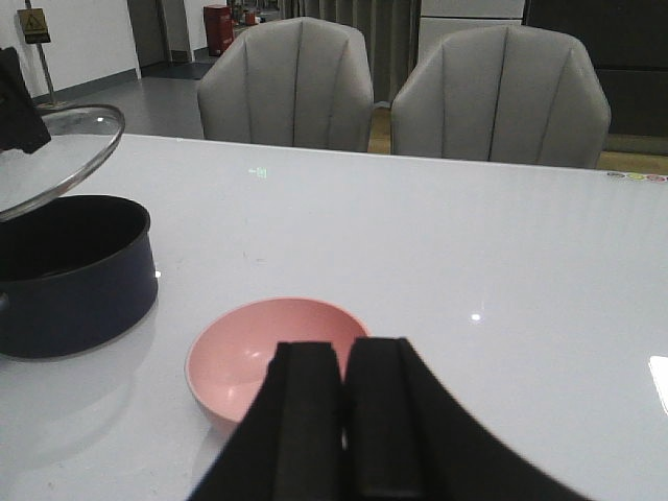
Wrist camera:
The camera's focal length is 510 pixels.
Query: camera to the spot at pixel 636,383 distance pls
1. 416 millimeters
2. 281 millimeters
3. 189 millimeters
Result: 1
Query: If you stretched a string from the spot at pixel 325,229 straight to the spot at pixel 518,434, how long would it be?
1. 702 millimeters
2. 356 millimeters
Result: 2
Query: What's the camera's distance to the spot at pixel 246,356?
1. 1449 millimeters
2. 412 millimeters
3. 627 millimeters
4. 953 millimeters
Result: 2
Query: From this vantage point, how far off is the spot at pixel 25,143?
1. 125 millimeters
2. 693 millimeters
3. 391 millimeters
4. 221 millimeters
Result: 3
